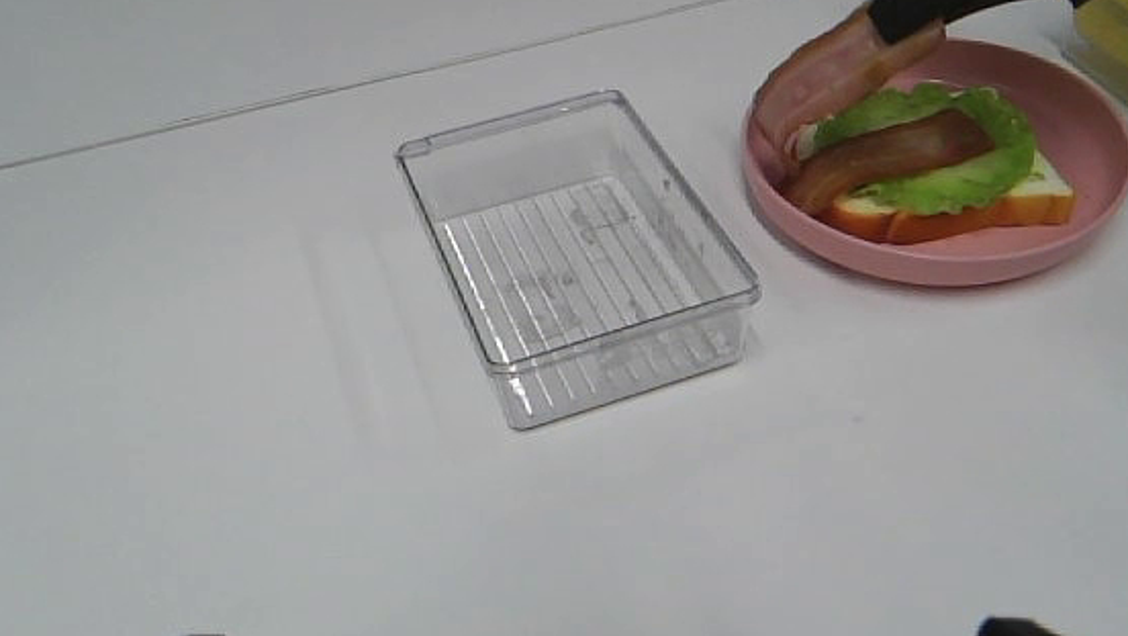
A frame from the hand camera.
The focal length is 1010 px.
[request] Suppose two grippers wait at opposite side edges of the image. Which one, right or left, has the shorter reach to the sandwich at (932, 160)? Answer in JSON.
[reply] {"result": "right"}
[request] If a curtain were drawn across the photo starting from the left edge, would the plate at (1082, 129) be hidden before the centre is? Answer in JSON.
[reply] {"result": "no"}
